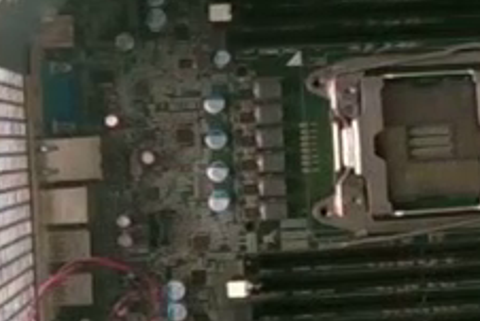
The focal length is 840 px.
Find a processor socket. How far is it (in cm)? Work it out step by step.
Position in the image: (427, 126)
Endpoints: (424, 55), (430, 229)
Size in pixels = sqrt((430 - 424)^2 + (229 - 55)^2) = 174 px
Real size: about 7.5 cm
Depth = focal length * real size / size in pixels = 840 * 7.5 / 174 = 36.2 cm
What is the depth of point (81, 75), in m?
0.36
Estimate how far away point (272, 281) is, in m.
0.35
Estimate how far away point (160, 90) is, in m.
0.36
